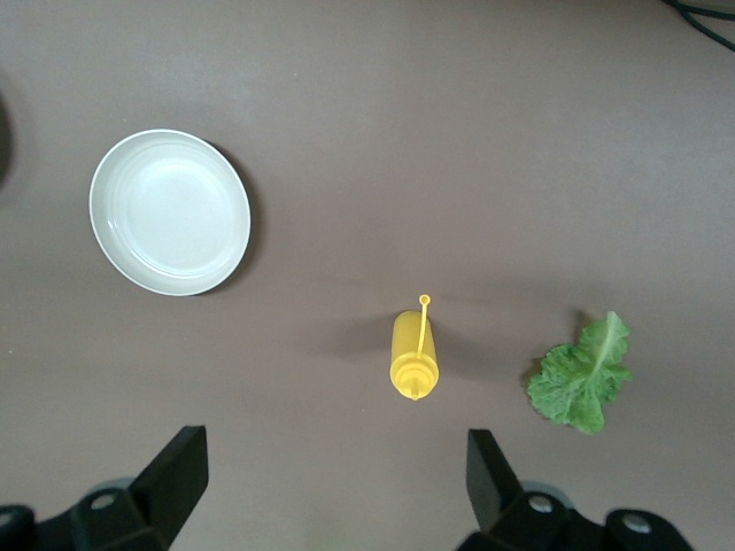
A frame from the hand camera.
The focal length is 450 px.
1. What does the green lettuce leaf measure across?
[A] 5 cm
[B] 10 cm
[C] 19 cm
[B] 10 cm
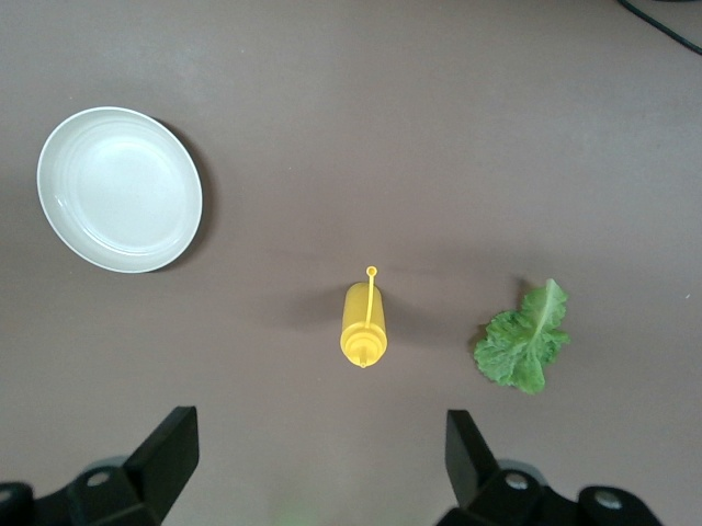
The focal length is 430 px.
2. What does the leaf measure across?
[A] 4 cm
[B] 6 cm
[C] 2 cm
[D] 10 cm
[D] 10 cm
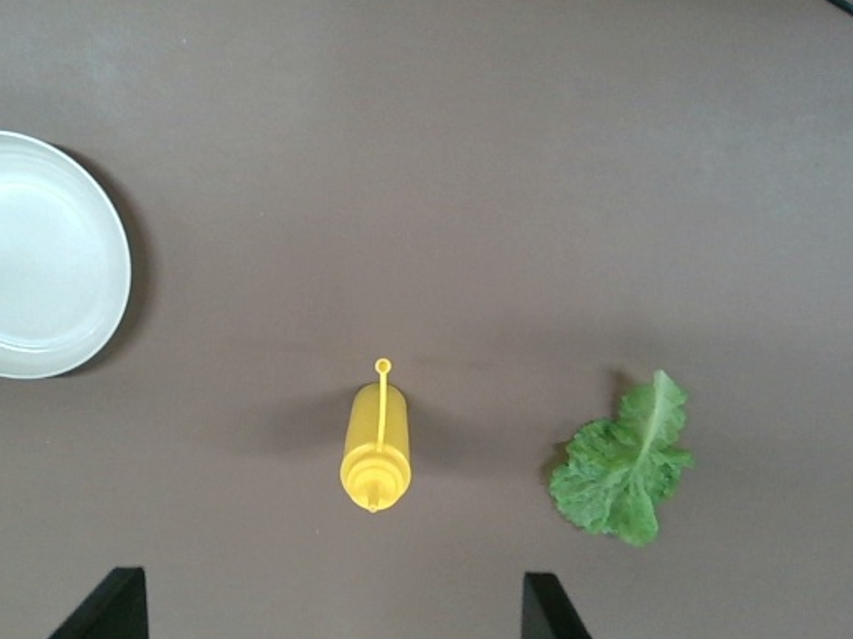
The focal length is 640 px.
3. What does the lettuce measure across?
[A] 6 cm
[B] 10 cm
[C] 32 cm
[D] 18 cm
[B] 10 cm
